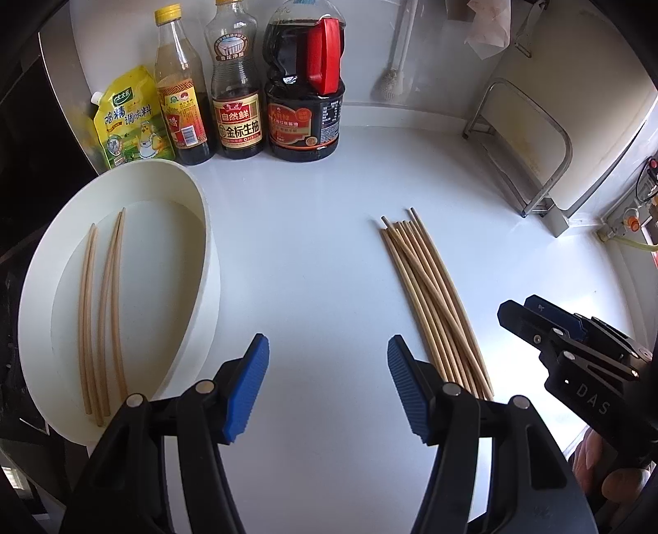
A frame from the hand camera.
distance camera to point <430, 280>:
0.242 m
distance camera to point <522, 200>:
0.313 m
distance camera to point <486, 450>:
0.173 m
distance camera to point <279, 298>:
0.234 m
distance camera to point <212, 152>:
0.313 m
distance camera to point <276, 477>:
0.160 m
